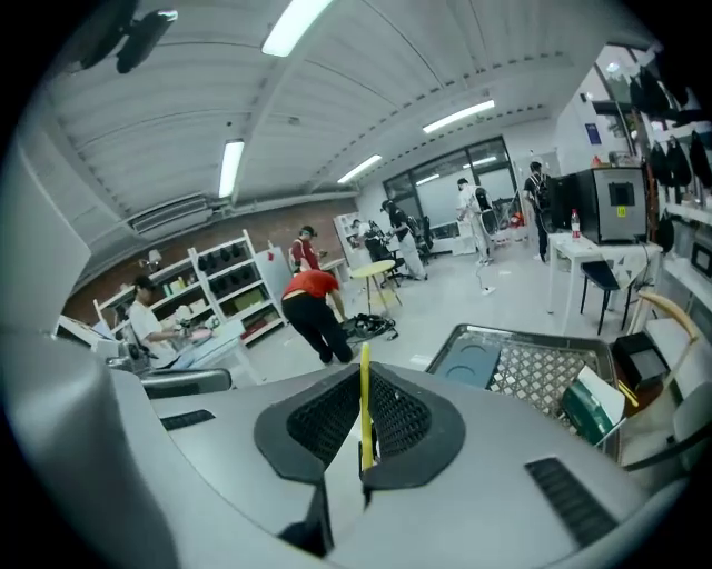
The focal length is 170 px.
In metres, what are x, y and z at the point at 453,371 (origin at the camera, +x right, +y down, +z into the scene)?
(0.264, 0.257, 0.419)

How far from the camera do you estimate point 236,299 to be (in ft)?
8.794

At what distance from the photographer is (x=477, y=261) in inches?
115.20

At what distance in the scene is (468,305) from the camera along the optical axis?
1825 millimetres

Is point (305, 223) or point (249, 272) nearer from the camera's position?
point (249, 272)

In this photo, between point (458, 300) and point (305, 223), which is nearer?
point (458, 300)

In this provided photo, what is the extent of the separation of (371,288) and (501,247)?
123.99 inches

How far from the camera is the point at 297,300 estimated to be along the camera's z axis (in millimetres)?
1312

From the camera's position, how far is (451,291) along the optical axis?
2289mm

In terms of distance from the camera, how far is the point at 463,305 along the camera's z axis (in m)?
1.878

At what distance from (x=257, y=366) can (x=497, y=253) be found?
4.722m

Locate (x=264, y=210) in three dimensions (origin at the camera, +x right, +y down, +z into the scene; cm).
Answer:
(-220.6, -164.1, 331.0)

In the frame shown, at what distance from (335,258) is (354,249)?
0.637 m

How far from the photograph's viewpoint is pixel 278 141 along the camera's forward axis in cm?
186.0

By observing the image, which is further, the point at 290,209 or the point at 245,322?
the point at 290,209

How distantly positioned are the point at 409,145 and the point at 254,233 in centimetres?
405.7

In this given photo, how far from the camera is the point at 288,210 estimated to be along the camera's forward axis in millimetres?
3731

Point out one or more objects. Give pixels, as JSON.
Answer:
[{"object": "thin yellow utility knife", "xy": [363, 385]}]
